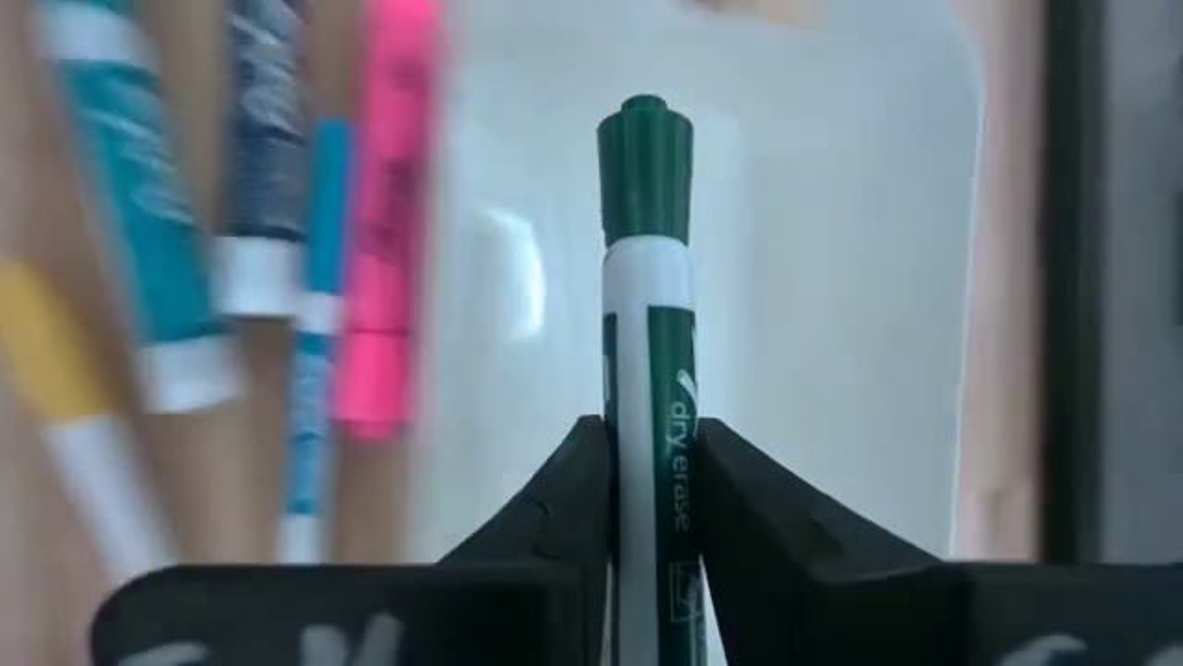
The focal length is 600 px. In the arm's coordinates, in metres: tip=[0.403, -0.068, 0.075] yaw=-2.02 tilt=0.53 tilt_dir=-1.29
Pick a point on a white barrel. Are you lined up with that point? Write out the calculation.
White barrel: at (647, 278)
Going straight down, the gripper lands at: (519, 389)
Error right in the image ≈ -0.006 m (as if seen from straight overhead; perspective puts the point's pixel right of the landing spot)
Error up in the image ≈ 0.028 m
Image right, in the arm's axes = (cos(yaw), sin(yaw)) = (cos(-2.02), sin(-2.02)) = (-0.434, -0.901)
Image up, in the arm's axes = (-sin(yaw), cos(yaw)) = (0.901, -0.434)
Move = error right × image right + error up × image up = -0.006 × (-0.434, -0.901) + 0.028 × (0.901, -0.434) = (0.028, -0.007) m
Target = tip + move = (0.403, -0.068) + (0.028, -0.007) = (0.431, -0.075) m
Distance to move = √(0.028² + (-0.007)²) = 0.029 m
Lined up (within 0.02 m)? 0.029 ≥ 0.02, so no
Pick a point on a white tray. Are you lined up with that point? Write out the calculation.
White tray: at (849, 278)
Going straight down, the gripper lands at: (519, 389)
Error right in the image ≈ 0.138 m
Error up in the image ≈ 0.040 m
Image right, in the arm's axes = (cos(yaw), sin(yaw)) = (cos(-2.02), sin(-2.02)) = (-0.434, -0.901)
Image up, in the arm's axes = (-sin(yaw), cos(yaw)) = (0.901, -0.434)
Move = error right × image right + error up × image up = 0.138 × (-0.434, -0.901) + 0.040 × (0.901, -0.434) = (-0.024, -0.142) m
Target = tip + move = (0.403, -0.068) + (-0.024, -0.142) = (0.379, -0.210) m
Distance to move = √((-0.024)² + (-0.142)²) = 0.144 m
Lined up (within 0.02 m)? 0.144 ≥ 0.02, so no
